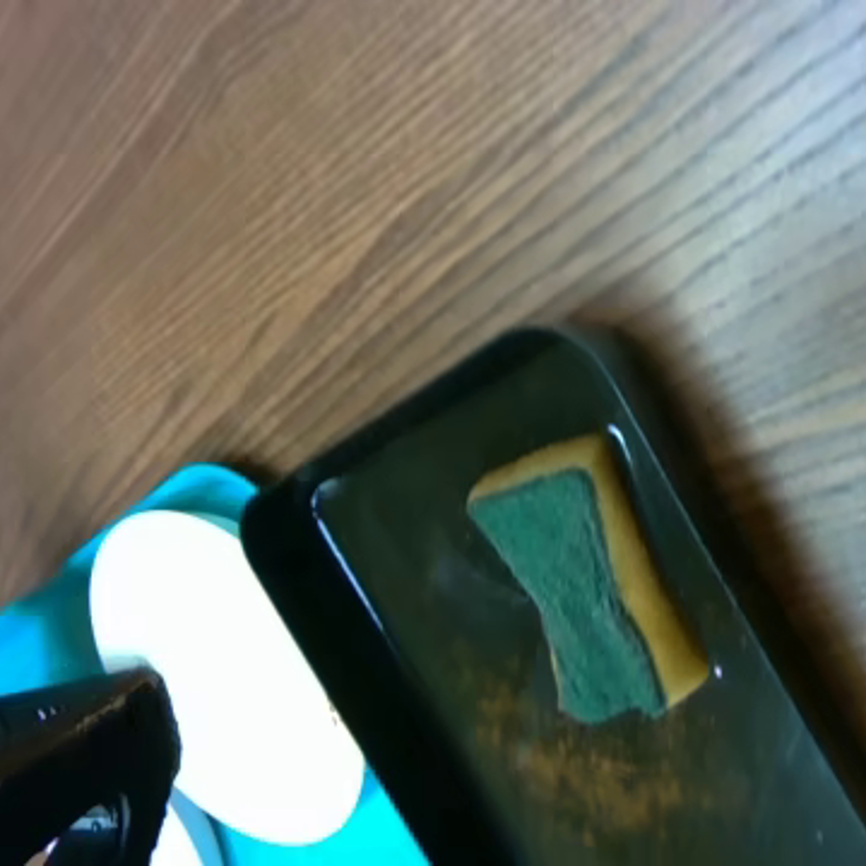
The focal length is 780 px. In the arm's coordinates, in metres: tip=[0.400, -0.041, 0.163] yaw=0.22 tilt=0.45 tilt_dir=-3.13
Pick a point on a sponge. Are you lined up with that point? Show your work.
Sponge: at (549, 513)
Where the gripper would land: (786, 379)
Error right in the picture ~ -0.067 m
Error up in the picture ~ -0.046 m
Picture right, in the arm's axes = (cos(yaw), sin(yaw)) = (cos(0.22), sin(0.22)) = (0.976, 0.218)
Picture up, in the arm's axes = (-sin(yaw), cos(yaw)) = (-0.218, 0.976)
Move = error right * picture right + error up * picture up = -0.067 * (0.976, 0.218) + (-0.046) * (-0.218, 0.976) = (-0.055, -0.060) m
New position = tip + move = (0.400, -0.041) + (-0.055, -0.060) = (0.345, -0.101) m
Distance to move = sqrt((-0.055)**2 + (-0.060)**2) = 0.081 m
Lined up (within 0.02 m)? 0.081 >= 0.02, so no
